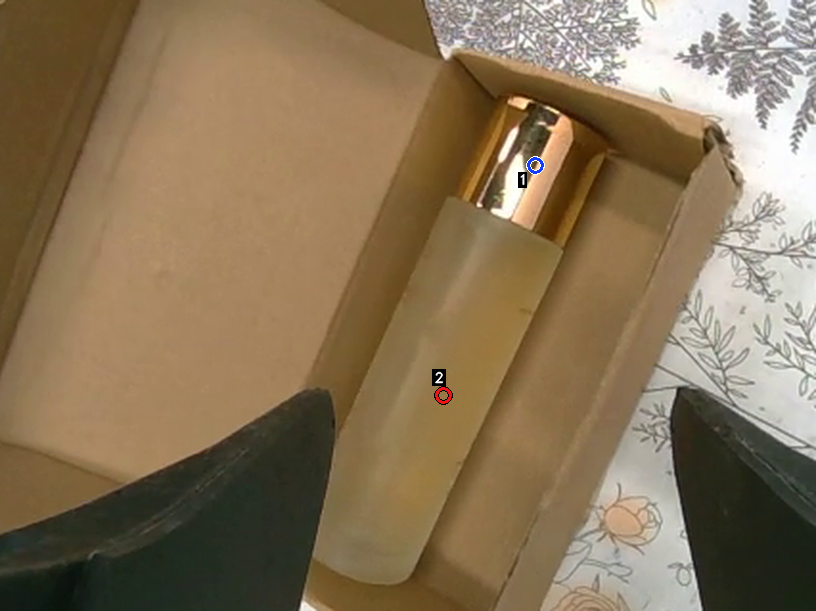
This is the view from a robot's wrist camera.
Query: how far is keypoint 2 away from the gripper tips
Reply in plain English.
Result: 0.104 m, roughly.
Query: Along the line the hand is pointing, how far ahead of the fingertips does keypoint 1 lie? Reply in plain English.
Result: That'd be 0.109 m.
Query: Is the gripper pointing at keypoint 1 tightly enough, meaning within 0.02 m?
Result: no
